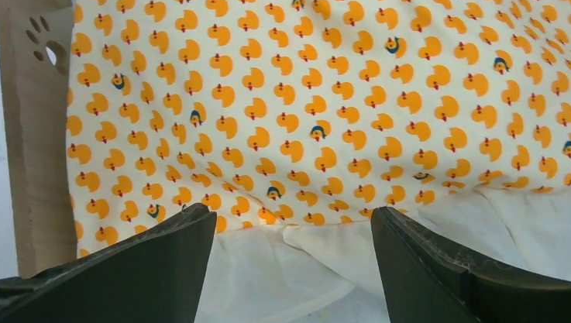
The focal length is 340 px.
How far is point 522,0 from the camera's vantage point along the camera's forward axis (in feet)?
0.848

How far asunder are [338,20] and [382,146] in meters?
0.096

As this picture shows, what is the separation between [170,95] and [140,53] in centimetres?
3.8

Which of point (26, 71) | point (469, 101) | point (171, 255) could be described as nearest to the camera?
point (171, 255)

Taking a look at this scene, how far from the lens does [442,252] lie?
0.087m

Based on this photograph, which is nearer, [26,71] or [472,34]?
[472,34]

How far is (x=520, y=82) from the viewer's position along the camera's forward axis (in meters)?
0.228

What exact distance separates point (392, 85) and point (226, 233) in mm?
162

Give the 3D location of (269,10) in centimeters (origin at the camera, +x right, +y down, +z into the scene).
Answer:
(-1.1, -10.8, 24.4)

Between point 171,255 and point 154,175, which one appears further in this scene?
point 154,175

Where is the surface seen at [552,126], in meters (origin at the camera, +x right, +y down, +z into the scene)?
(0.193, -0.025, 0.233)

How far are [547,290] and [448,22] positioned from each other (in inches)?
9.23

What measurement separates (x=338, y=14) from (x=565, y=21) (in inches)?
7.27

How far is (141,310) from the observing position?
82mm

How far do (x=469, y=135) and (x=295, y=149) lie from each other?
0.121m

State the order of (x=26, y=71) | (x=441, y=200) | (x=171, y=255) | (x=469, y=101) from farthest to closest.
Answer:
(x=26, y=71) → (x=441, y=200) → (x=469, y=101) → (x=171, y=255)

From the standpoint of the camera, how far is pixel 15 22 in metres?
0.274

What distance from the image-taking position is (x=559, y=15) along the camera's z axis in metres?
0.259

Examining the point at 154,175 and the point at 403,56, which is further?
the point at 154,175

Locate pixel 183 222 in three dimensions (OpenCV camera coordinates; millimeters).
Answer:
(-35, 21, 116)

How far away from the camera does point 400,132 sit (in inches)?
9.14

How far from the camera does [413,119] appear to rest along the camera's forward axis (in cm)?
23.2

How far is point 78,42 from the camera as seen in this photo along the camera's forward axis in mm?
261
